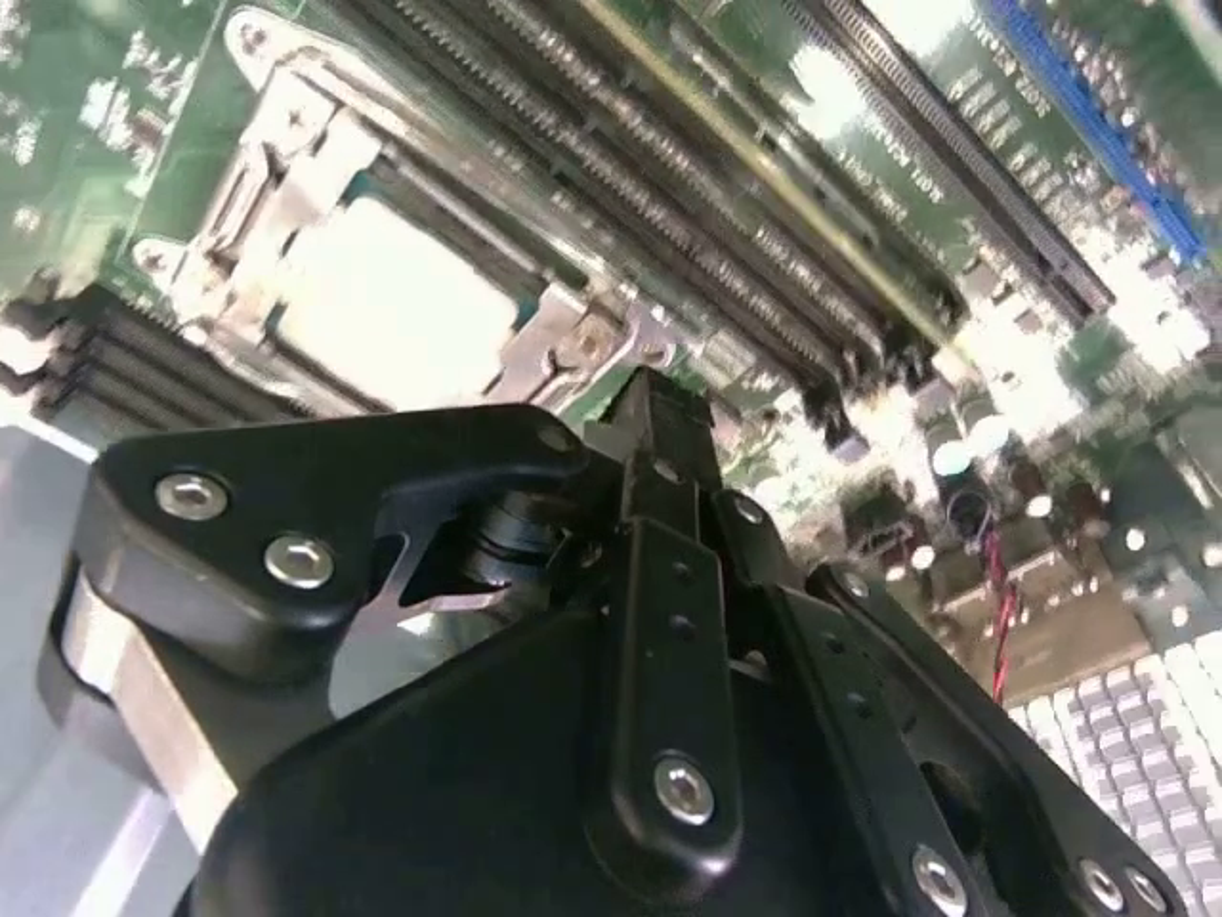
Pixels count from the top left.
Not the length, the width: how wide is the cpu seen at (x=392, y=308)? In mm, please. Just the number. 48
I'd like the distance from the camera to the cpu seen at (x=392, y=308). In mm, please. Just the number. 158
